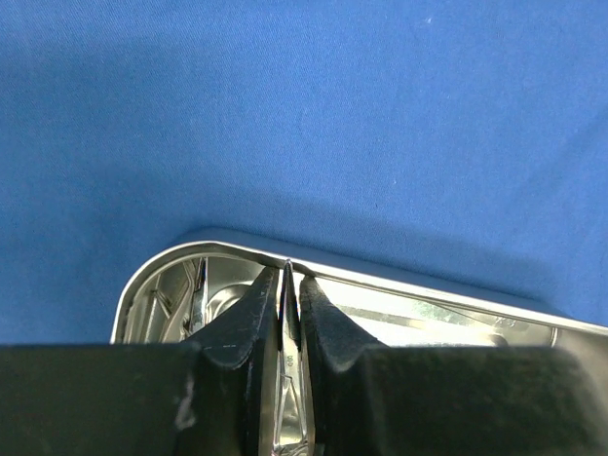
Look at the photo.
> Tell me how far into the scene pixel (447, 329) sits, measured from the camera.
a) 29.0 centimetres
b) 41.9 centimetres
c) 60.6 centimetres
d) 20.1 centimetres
d
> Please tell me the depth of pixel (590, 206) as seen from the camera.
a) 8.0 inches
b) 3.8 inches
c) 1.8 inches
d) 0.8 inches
a
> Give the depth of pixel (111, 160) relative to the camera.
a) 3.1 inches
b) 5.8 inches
b
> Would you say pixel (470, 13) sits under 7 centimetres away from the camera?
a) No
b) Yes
a
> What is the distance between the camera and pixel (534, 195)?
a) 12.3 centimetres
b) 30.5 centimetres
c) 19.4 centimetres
c
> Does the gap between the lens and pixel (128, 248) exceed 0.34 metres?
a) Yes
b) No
b
